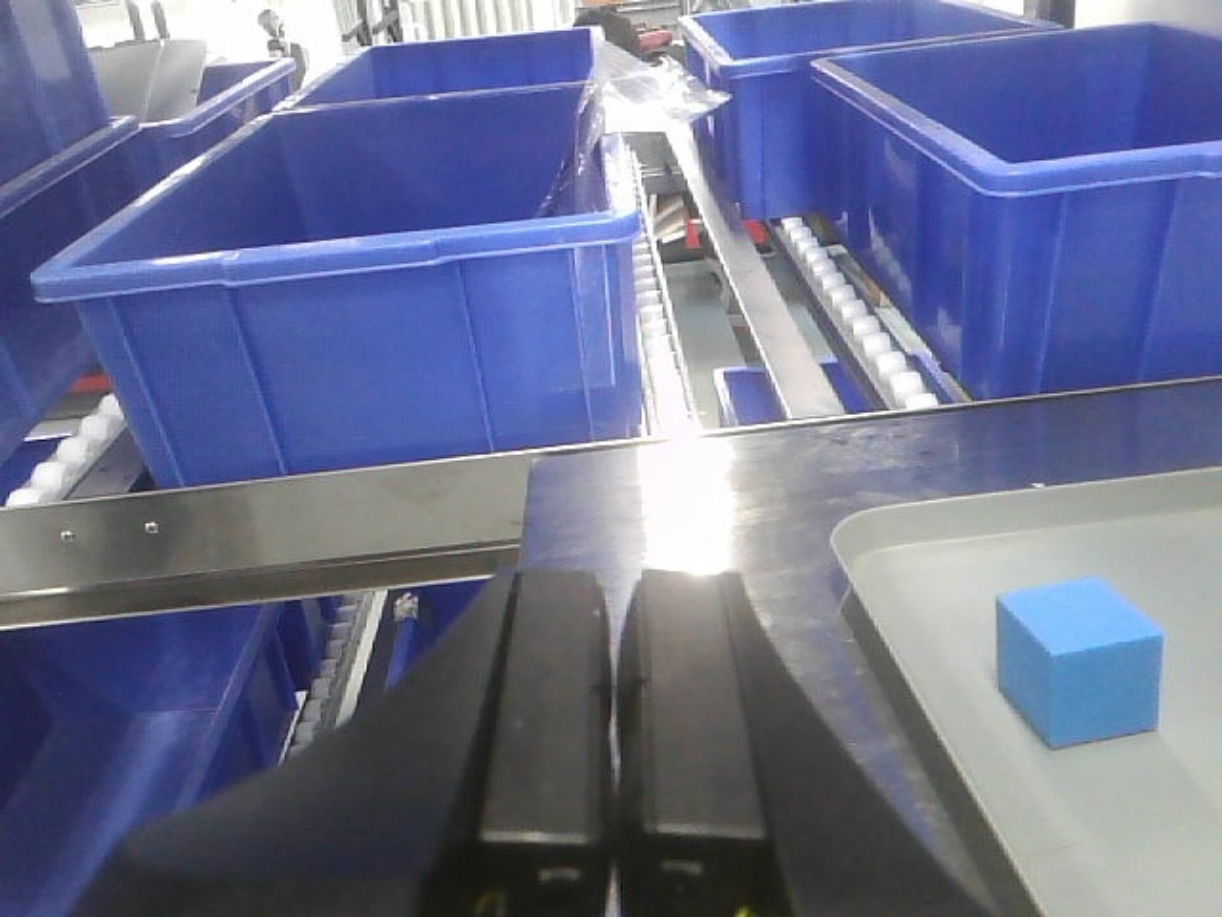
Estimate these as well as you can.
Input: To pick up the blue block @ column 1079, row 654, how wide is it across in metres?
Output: 0.051 metres
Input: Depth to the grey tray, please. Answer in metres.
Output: 0.279 metres
